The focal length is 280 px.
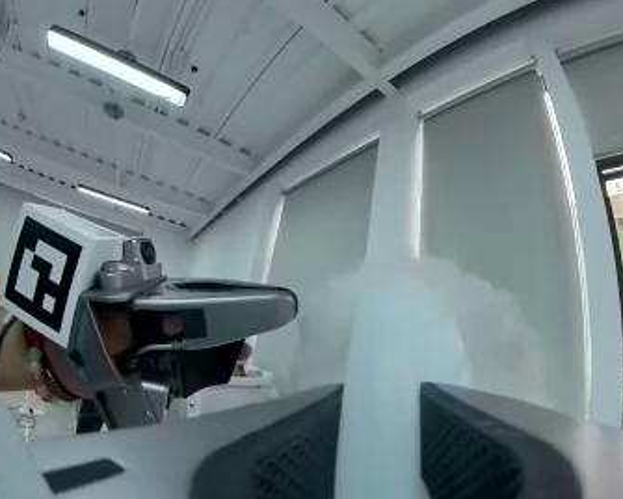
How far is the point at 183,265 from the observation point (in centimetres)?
572.7

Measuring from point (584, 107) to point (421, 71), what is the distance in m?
1.01

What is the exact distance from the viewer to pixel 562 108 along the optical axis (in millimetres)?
705

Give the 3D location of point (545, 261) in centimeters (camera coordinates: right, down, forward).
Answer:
(86.6, 5.3, 81.5)

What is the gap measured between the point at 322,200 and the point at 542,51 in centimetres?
181.0

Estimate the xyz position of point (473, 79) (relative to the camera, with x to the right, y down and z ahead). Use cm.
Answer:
(85.5, -97.8, 124.6)

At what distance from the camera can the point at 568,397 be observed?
2.049 ft

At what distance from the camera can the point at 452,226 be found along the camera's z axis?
4.062 ft

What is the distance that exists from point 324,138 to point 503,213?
1646 millimetres

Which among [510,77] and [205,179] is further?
[205,179]

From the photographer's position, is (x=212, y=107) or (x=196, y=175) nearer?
(x=212, y=107)

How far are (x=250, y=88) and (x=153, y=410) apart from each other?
7.963 feet

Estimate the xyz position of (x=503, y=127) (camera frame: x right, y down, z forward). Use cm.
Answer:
(92.2, -62.4, 110.9)

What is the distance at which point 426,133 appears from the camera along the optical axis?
1566 millimetres

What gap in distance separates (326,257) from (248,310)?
1834 millimetres

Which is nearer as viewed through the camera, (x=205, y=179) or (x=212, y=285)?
(x=212, y=285)

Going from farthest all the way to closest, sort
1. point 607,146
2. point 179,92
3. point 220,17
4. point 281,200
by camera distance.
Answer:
point 281,200 → point 179,92 → point 220,17 → point 607,146

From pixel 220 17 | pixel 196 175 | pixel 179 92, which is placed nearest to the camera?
pixel 220 17

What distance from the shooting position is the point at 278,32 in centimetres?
161.5

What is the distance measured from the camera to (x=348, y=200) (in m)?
2.00

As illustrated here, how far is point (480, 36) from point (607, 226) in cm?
131.1

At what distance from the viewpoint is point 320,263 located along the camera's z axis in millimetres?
2064

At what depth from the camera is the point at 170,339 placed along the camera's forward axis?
0.598 feet
